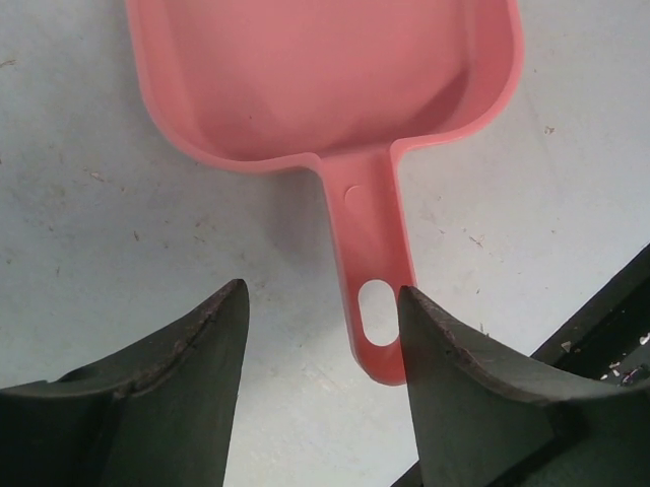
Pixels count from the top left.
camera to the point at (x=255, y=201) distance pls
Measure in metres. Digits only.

0.184

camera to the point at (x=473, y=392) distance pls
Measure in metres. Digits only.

0.075

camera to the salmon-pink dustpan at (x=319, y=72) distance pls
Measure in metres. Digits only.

0.182

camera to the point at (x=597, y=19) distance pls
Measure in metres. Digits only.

0.188

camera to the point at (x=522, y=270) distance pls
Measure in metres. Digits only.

0.195

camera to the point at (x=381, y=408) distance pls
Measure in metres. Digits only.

0.195

